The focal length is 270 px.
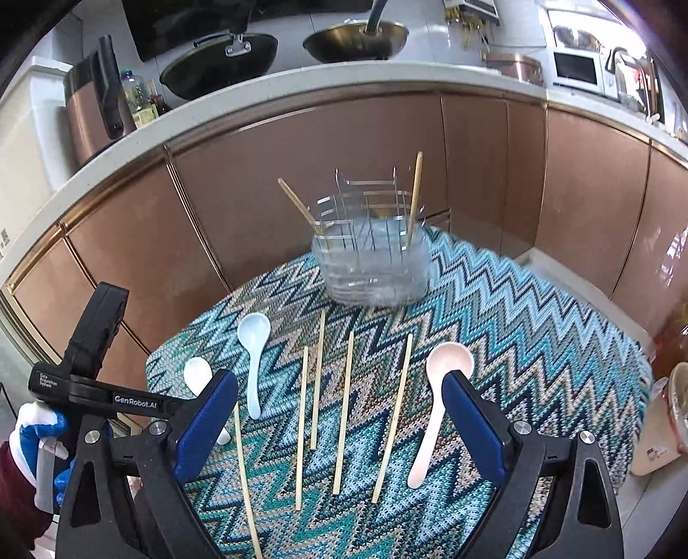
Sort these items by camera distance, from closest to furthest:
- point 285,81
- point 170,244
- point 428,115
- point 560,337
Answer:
point 560,337 < point 285,81 < point 170,244 < point 428,115

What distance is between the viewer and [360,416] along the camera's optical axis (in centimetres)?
24.5

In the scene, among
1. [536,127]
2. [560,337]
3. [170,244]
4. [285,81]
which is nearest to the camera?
[560,337]

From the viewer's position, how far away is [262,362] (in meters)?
0.321

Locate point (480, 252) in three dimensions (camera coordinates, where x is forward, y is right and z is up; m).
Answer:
(0.396, 0.237, 0.080)

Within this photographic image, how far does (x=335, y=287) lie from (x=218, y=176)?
0.273 metres

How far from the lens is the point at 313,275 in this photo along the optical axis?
1.442ft

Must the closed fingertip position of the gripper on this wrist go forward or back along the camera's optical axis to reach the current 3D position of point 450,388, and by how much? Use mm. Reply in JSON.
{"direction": "back", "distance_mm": 25}

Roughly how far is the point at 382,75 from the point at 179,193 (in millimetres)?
427

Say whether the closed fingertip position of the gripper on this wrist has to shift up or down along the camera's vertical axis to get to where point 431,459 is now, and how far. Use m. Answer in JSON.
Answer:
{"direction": "down", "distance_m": 0.106}

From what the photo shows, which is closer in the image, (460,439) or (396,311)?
(460,439)

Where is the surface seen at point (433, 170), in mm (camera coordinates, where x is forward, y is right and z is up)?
(541, 219, 304)

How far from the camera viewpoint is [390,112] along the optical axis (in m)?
0.423

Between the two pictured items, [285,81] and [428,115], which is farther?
[428,115]

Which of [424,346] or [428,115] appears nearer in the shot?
[424,346]

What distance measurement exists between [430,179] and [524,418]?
1.763 feet

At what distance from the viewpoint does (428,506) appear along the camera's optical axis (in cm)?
16.3

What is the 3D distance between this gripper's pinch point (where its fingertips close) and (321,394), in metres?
0.160

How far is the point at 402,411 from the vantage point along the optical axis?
9.41 inches

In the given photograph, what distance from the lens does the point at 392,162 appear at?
49.2cm

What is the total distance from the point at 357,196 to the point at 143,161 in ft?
1.358

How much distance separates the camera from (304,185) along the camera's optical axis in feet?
1.478

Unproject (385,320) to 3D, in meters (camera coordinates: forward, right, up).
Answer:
(0.336, 0.059, -0.027)

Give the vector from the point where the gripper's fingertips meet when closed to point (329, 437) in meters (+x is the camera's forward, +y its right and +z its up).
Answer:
(0.104, -0.011, -0.098)

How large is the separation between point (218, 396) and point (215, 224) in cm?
40.5

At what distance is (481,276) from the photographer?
1.181ft

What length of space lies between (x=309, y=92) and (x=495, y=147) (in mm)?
553
